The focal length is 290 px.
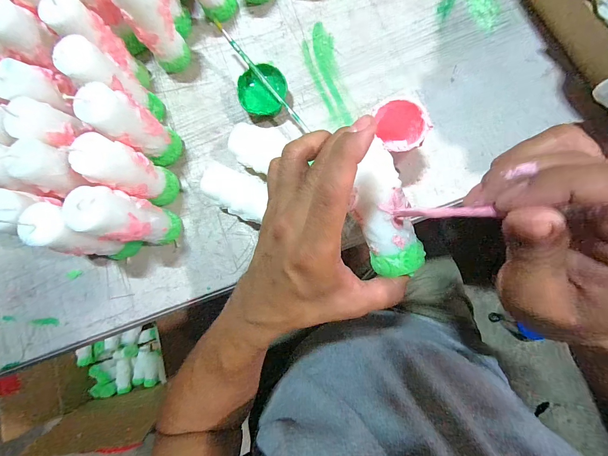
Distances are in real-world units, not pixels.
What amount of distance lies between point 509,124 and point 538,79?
5.6 cm

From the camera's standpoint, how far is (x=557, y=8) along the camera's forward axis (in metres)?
0.288

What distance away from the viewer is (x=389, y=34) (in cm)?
33.3

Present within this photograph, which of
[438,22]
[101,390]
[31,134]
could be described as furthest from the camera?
[101,390]

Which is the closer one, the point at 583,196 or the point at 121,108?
the point at 583,196

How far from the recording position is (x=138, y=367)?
1059 mm

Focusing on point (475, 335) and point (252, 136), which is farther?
point (475, 335)

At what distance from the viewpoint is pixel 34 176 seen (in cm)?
25.1

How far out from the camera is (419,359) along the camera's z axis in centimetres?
29.9

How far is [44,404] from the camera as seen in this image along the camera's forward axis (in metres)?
0.928

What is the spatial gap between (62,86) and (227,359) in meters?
0.311

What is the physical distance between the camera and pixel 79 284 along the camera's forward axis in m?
0.342

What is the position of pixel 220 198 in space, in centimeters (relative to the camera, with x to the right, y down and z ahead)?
(-8.6, -3.0, 29.8)

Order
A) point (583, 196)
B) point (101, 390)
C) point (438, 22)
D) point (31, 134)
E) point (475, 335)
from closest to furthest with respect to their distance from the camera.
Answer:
point (583, 196) → point (31, 134) → point (438, 22) → point (475, 335) → point (101, 390)

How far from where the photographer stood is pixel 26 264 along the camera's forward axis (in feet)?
1.173

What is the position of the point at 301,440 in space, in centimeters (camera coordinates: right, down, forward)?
(-0.2, 17.5, 23.8)

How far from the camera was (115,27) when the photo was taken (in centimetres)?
32.8

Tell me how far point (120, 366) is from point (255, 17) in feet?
3.869

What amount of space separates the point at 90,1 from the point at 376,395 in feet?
1.574

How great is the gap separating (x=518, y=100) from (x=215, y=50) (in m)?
0.353

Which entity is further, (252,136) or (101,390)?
(101,390)

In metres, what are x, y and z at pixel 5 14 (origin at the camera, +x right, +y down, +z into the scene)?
(-0.279, -0.200, 0.271)

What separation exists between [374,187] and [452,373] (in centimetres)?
20.9
